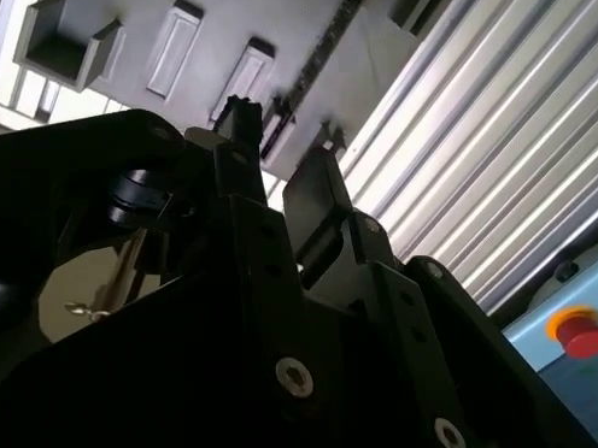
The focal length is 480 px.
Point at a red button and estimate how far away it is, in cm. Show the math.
Position in the image: (581, 336)
Edges: (570, 319), (594, 355)
Apparent span = sqrt((594 - 570)^2 + (355 - 319)^2) = 43 px
True span: about 2.8 cm
Distance from the camera = focal length * true span / apparent span = 480 * 2.8 / 43 = 31.3 cm
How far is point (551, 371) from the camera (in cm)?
37.1
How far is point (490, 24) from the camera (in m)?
0.28
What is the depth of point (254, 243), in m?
0.08
